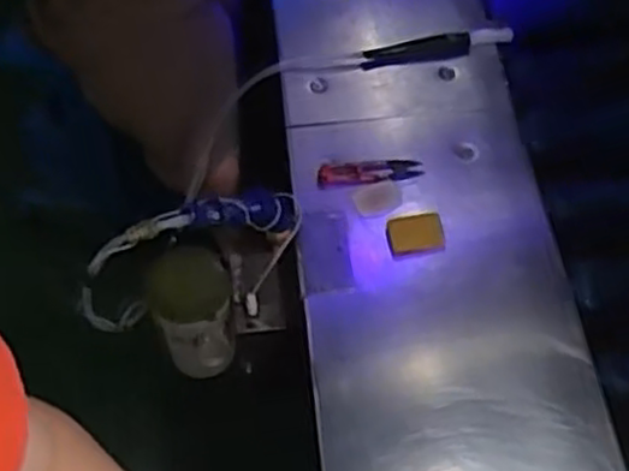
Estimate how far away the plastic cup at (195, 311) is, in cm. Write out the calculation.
Edge pixels: (188, 244), (194, 379)
Physical size across the view ≈ 13.3 cm
Apparent size = √((194 − 188)² + (379 − 244)²) = 135 px
Focal length ≈ 860 px
Distance = focal length × physical size / apparent size = 860 × 13.3 / 135 = 84.7 cm
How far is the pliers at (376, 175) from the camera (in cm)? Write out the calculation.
Edge pixels: (316, 176), (421, 168)
Physical size across the view ≈ 10.2 cm
Apparent size = √((421 − 316)² + (176 − 168)²) = 105 px
Distance = focal length × physical size / apparent size = 860 × 10.2 / 105 = 83.5 cm
